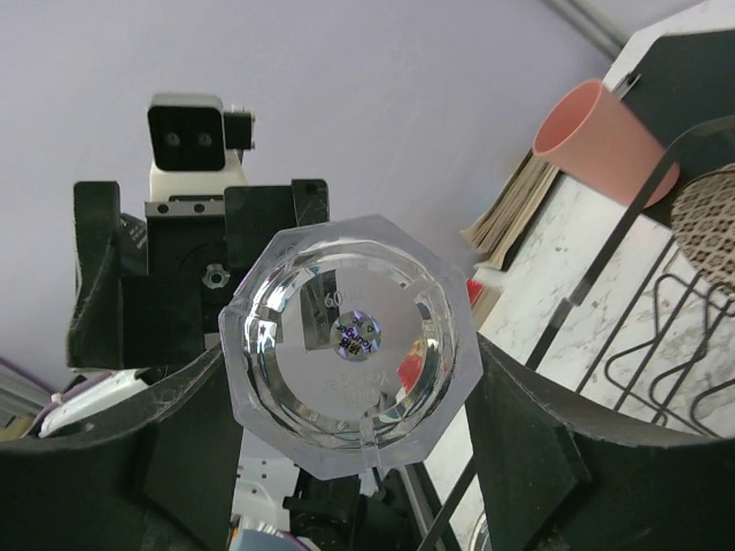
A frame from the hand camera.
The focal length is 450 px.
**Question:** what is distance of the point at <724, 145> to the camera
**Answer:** About 0.421 metres from the camera.

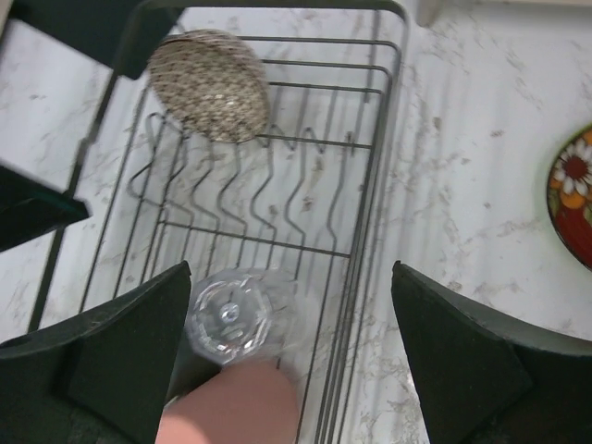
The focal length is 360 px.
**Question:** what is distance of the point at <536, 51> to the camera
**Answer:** About 0.356 metres from the camera.

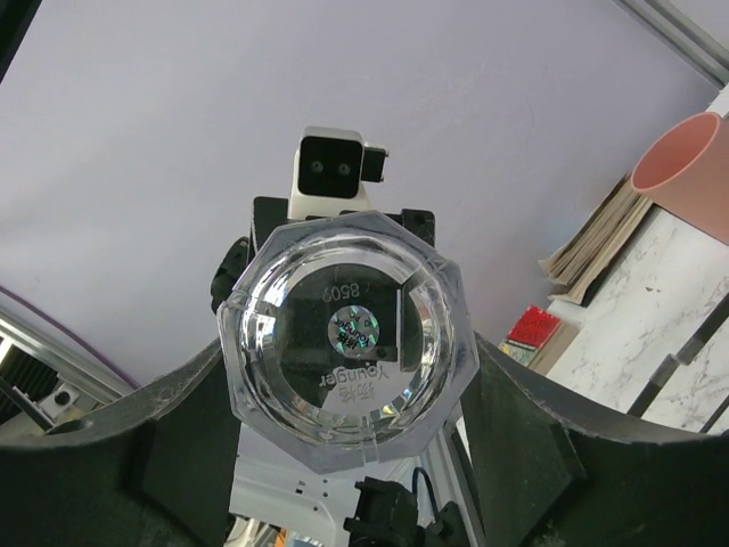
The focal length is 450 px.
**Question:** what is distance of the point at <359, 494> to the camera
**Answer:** About 0.504 metres from the camera.

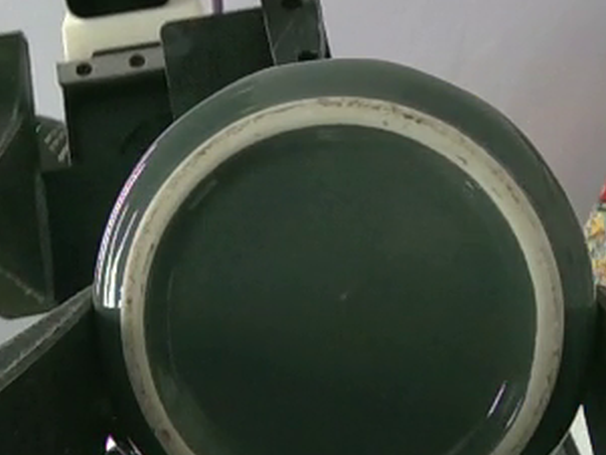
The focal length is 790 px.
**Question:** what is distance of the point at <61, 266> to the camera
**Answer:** About 0.265 metres from the camera.

